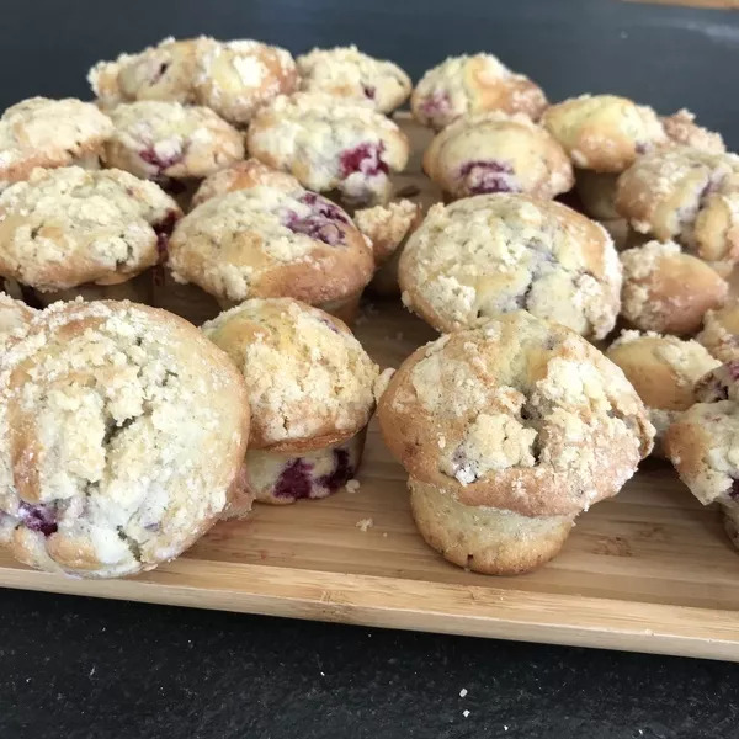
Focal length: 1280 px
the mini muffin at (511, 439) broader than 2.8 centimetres yep
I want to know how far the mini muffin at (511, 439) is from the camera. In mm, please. The mini muffin at (511, 439) has a depth from the camera of 294 millimetres.
